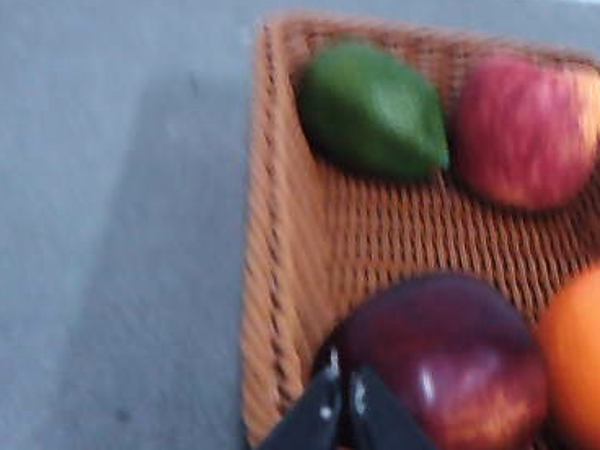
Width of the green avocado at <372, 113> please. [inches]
2.9 in
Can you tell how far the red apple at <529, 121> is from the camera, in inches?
13.0 in
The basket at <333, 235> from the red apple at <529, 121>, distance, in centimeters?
10.1 cm
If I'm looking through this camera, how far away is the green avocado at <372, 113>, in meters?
0.343 m
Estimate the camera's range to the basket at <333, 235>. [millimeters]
330 mm
